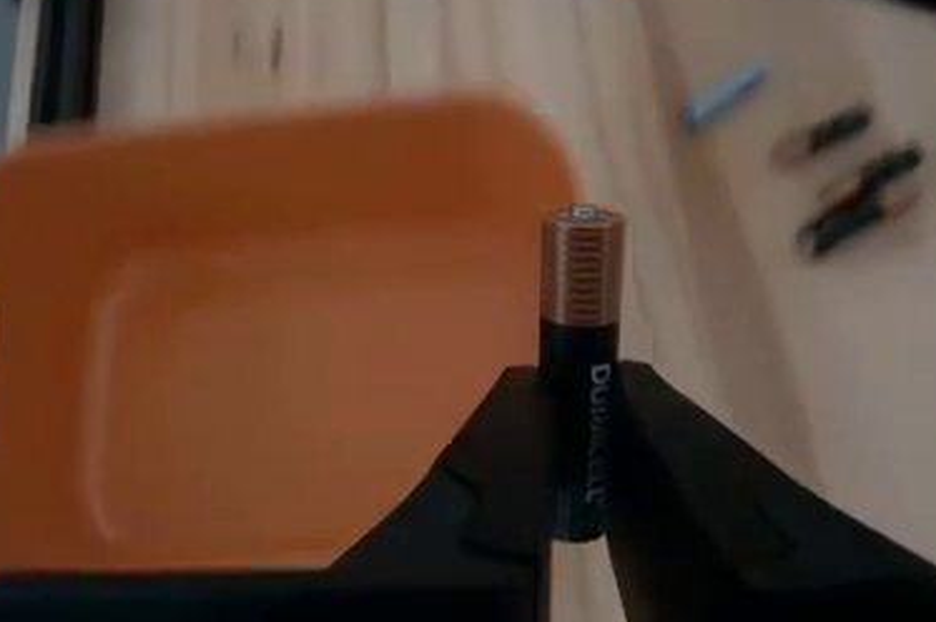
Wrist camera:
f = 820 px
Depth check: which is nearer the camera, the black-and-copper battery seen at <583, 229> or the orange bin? black-and-copper battery
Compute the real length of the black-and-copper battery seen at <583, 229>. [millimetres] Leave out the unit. 40
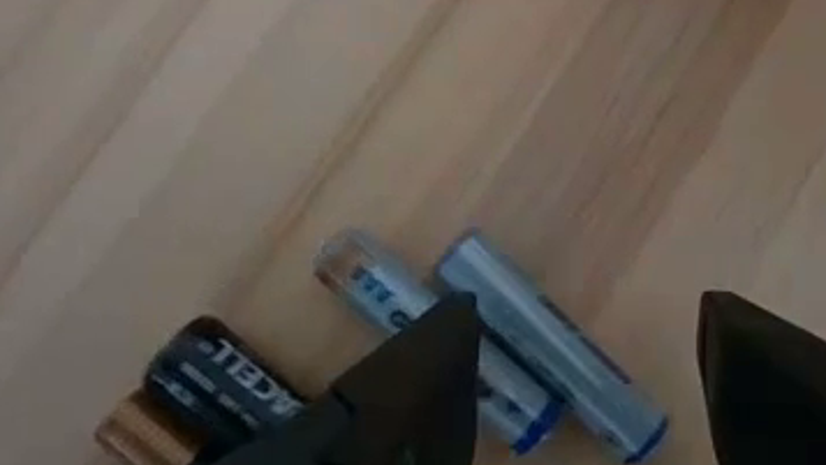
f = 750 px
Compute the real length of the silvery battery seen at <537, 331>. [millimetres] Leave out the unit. 43
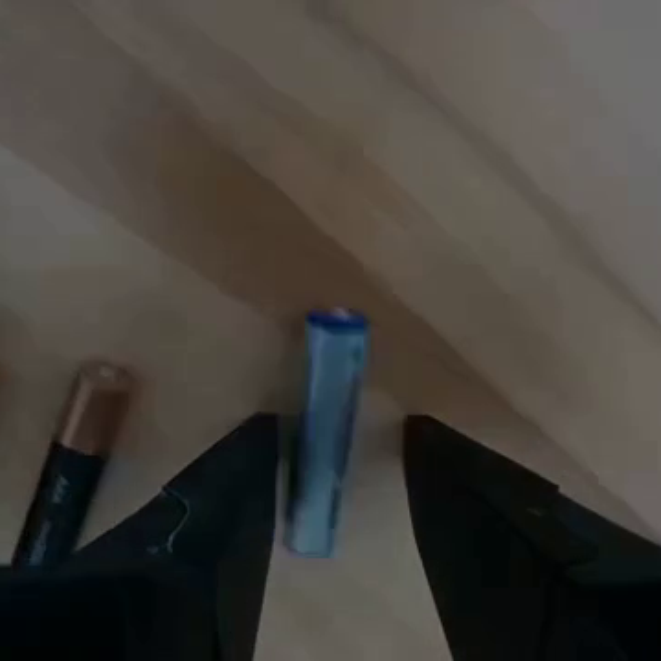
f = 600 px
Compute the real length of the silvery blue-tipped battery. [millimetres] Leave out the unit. 45
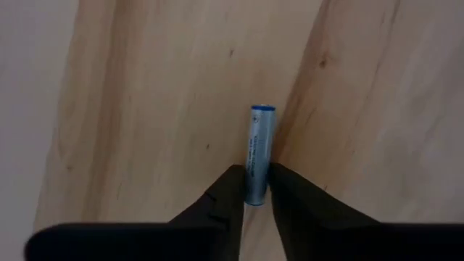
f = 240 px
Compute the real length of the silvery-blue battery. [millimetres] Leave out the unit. 42
